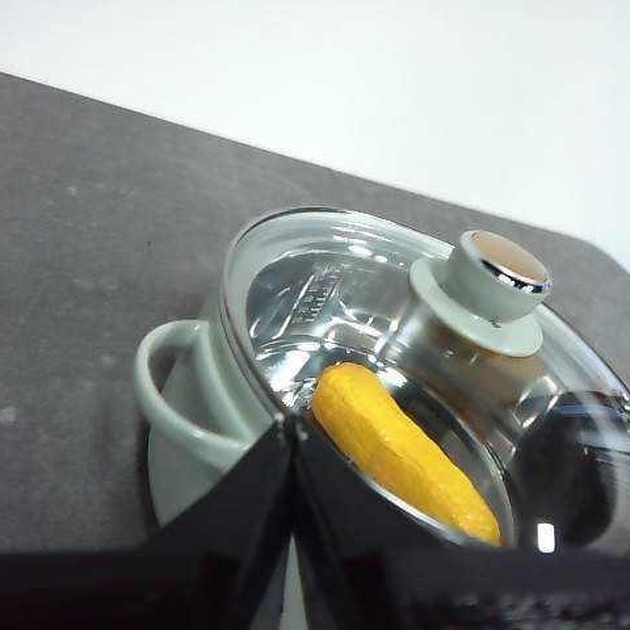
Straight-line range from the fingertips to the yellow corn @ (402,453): 19 cm.
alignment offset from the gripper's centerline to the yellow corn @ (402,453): Right by 6 cm, down by 10 cm.
